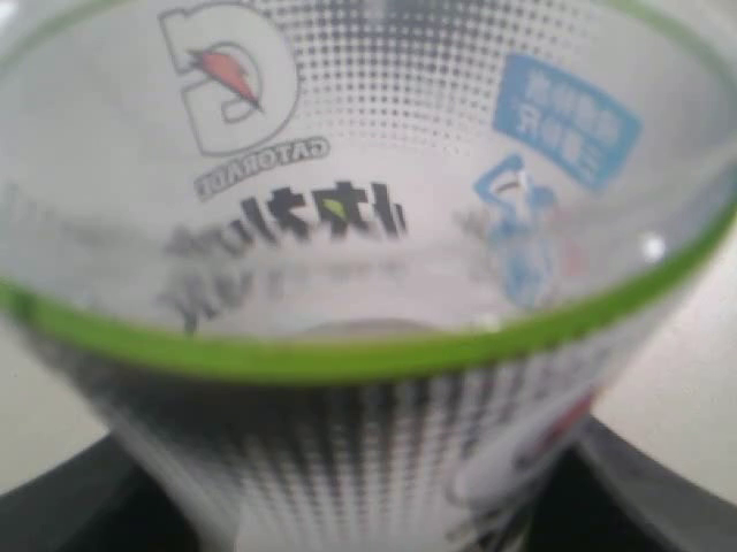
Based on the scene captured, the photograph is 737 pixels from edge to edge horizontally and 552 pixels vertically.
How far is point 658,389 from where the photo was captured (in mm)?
216

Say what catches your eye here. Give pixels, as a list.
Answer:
- bottle [369,230]

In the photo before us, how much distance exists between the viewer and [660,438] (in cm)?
19.9

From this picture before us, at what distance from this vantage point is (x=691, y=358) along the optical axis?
0.226 m

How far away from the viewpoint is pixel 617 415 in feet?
0.681

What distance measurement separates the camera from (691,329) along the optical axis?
9.38 inches

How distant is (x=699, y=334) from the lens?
23.6 centimetres
